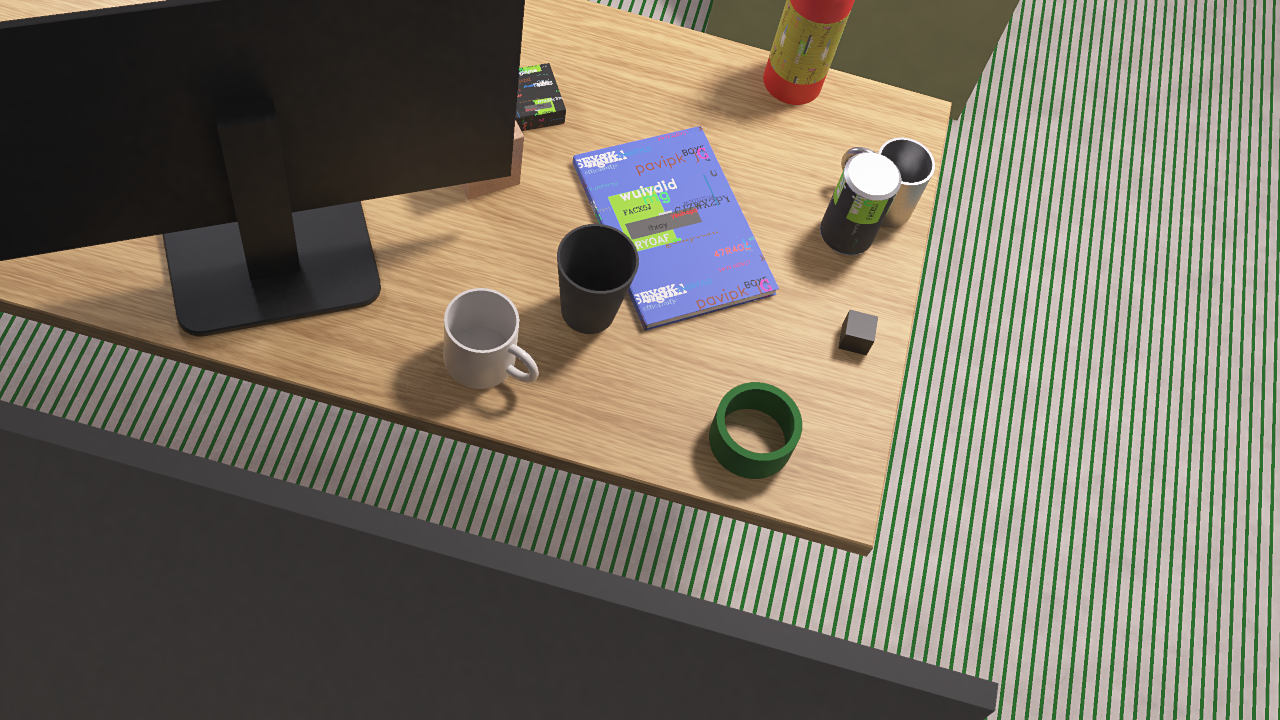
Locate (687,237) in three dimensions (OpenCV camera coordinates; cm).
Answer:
(5.5, -14.3, 164.8)

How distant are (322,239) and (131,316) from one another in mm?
220

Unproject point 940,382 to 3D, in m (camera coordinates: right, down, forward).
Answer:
(0.570, 0.043, 2.685)

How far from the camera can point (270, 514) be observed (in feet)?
3.248

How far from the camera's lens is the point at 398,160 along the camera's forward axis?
4.872 feet

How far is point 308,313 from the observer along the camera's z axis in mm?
1544

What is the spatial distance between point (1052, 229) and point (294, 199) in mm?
1852

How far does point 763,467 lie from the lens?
59.11 inches

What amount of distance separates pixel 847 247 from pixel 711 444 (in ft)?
1.010

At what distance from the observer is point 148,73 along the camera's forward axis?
1266mm

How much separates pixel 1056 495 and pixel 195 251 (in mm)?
1671

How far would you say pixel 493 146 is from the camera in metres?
1.512

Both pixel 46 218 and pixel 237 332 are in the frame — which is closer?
pixel 46 218

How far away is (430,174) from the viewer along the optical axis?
1523 millimetres

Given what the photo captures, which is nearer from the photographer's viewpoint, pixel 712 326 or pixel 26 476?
pixel 26 476

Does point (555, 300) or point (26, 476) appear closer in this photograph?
point (26, 476)

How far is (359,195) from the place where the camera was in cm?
151.9
